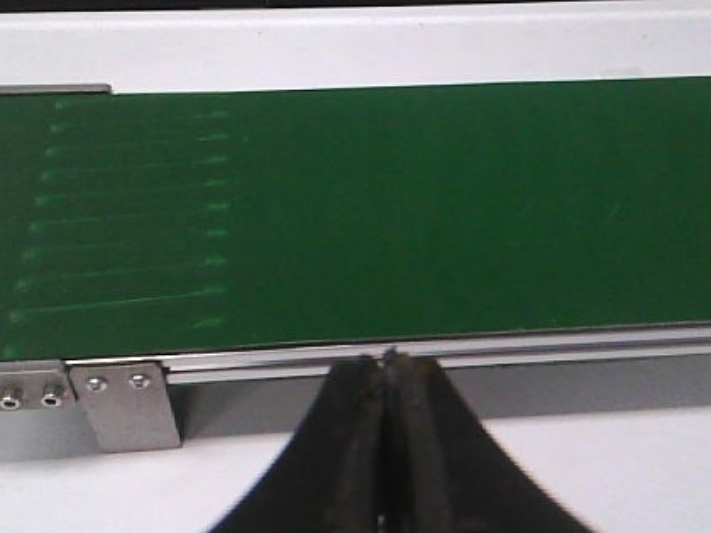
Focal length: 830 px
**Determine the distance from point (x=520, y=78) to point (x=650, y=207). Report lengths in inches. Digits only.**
7.3

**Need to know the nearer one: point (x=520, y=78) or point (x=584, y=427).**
point (x=584, y=427)

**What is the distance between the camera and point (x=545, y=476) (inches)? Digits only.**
14.8

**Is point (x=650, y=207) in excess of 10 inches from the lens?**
Yep.

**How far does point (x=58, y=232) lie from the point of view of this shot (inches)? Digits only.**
14.1

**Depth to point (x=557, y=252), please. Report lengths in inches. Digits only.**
14.2

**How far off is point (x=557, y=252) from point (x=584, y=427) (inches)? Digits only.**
3.5

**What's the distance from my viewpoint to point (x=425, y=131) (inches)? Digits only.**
16.0

